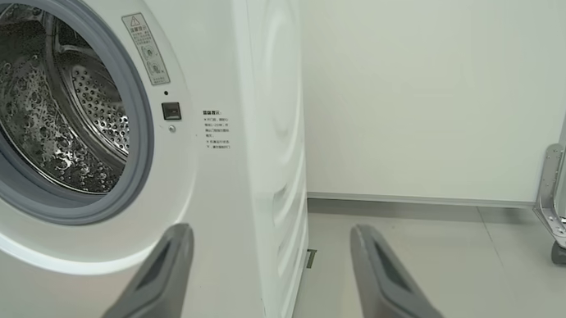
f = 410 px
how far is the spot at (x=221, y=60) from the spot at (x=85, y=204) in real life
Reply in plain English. The spot at (x=85, y=204) and the spot at (x=221, y=60) are 30.6 centimetres apart.
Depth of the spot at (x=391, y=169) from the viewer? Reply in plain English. In camera coordinates, the spot at (x=391, y=169) has a depth of 108.6 centimetres.
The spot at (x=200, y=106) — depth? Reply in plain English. The distance between the lens and the spot at (x=200, y=106) is 46.1 centimetres.
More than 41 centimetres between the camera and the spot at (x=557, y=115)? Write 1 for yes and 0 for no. 1
